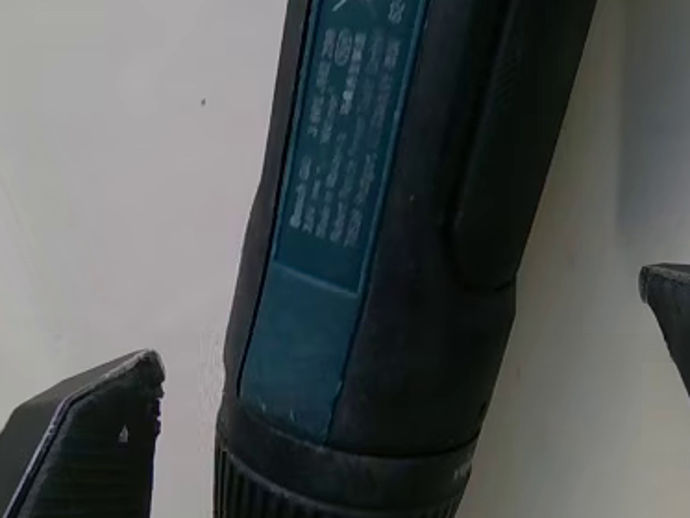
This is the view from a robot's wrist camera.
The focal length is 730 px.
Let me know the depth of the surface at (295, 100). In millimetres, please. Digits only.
88
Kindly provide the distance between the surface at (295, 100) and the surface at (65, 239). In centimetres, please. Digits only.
6.7
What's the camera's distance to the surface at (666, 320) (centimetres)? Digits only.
9.7
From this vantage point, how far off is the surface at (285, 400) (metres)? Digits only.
0.096
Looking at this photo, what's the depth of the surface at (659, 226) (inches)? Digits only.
4.3
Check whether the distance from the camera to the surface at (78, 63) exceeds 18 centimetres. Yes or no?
No
